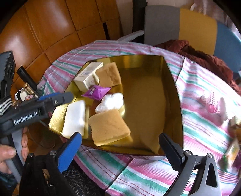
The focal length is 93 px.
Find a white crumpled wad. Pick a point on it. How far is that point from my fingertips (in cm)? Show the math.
Where the fingertips would meet: pixel (120, 130), depth ≈ 12.9 cm
White crumpled wad: pixel (110, 102), depth ≈ 18.7 cm
Forward = object depth − fingertip depth = 18.7 − 12.9 = 5.8 cm
Right of the fingertips ≈ -2.0 cm
Down from the fingertips ≈ -4.2 cm
Straight-line distance = √(forward² + right² + down²) = √(5.8² + (-2.0)² + (-4.2)²) = 7.4 cm
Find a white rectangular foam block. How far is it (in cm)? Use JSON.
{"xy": [74, 119], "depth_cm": 20.0}
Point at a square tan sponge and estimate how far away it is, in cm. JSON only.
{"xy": [108, 126], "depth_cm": 15.1}
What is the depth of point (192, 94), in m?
0.20
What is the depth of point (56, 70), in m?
0.48
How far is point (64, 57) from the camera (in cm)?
60.6
